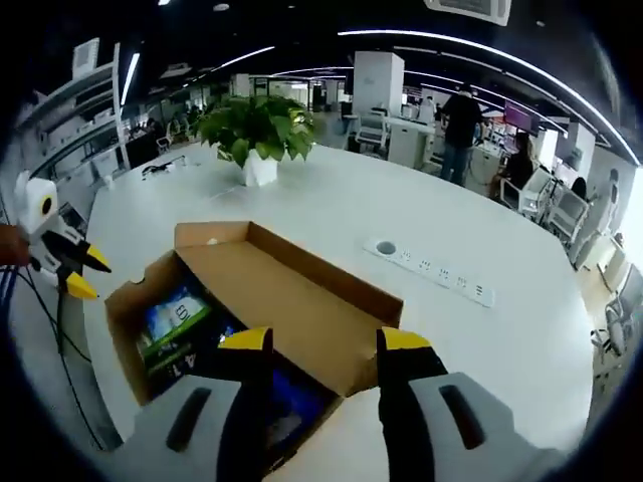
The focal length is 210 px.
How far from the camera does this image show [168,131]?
4.061 m

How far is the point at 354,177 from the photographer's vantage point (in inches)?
28.17

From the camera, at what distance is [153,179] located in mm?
776

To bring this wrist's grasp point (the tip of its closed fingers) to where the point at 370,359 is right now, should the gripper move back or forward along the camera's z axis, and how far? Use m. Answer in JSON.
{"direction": "forward", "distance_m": 0.056}

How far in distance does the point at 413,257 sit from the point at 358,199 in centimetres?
24.9

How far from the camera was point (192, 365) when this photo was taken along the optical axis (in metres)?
0.151

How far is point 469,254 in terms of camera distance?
0.399m

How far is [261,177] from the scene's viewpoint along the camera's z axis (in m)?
0.628

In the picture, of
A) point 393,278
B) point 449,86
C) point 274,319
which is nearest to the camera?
point 274,319

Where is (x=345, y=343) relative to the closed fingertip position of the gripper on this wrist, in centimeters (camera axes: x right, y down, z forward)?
(1.3, 5.6, 7.3)

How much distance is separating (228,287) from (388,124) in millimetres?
3145

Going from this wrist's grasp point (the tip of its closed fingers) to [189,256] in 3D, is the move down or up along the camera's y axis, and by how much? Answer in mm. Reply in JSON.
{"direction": "up", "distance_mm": 28}

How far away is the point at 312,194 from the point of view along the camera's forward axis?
0.595 meters

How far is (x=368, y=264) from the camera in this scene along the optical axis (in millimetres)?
376

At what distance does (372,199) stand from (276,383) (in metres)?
0.521

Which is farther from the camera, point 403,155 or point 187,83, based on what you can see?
point 187,83

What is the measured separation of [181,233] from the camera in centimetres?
26.6

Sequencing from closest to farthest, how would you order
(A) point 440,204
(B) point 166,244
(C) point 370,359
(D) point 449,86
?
(C) point 370,359, (B) point 166,244, (A) point 440,204, (D) point 449,86

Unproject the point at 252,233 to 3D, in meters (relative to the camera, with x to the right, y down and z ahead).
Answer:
(-0.129, -0.007, 0.378)

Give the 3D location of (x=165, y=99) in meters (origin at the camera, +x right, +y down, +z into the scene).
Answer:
(-4.844, -4.244, 4.103)

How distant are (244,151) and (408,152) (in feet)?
9.099

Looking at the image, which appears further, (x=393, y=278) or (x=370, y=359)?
(x=393, y=278)

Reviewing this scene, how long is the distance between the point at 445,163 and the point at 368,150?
1332 millimetres

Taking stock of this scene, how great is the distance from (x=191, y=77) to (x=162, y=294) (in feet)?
25.079

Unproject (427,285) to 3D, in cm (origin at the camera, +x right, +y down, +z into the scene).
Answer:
(18.6, 8.6, 33.4)

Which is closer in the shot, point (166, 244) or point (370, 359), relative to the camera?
point (370, 359)

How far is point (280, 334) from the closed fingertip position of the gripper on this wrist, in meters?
0.085
